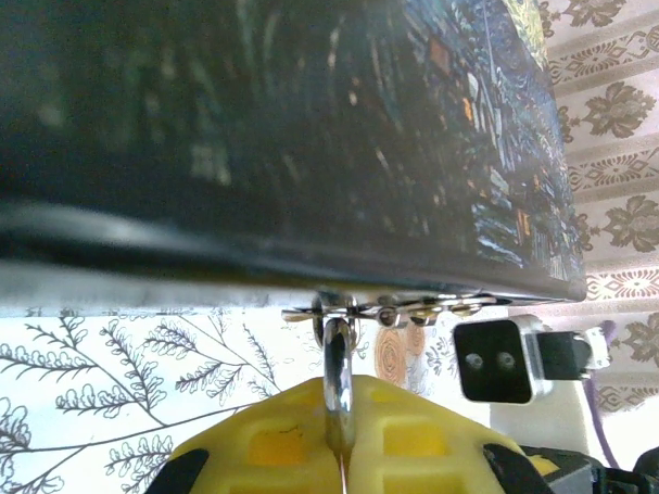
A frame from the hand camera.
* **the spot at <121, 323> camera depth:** 11.0 cm.
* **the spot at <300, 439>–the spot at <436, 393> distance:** 24.2 cm.
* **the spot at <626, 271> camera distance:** 50.5 cm.
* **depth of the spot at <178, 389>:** 12.2 cm.
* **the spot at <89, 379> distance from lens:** 10.2 cm.
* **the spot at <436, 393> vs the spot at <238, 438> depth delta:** 22.2 cm.
